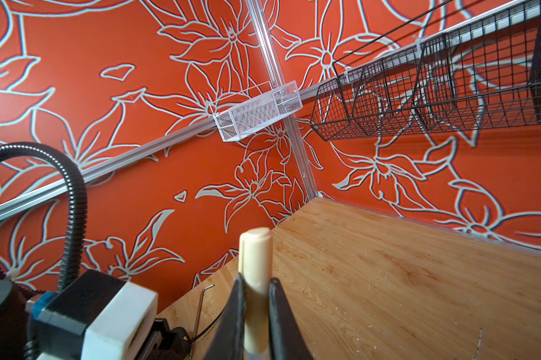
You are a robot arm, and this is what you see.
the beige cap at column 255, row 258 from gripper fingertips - 0.022 m
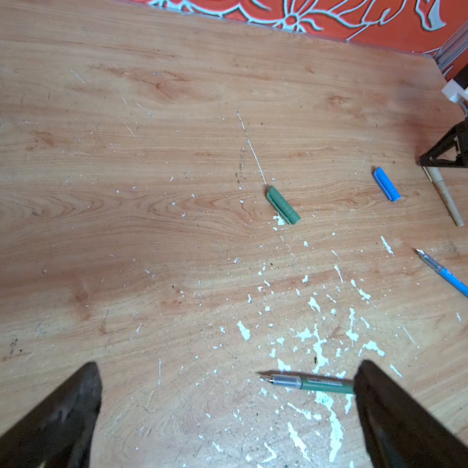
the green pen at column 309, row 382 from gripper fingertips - 0.236 m
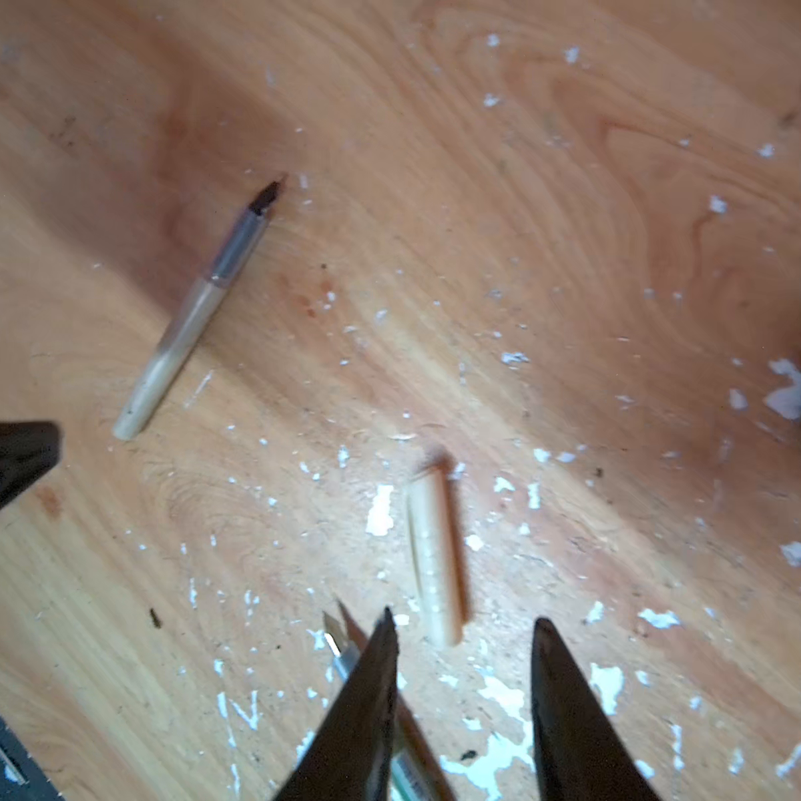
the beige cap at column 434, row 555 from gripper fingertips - 0.063 m
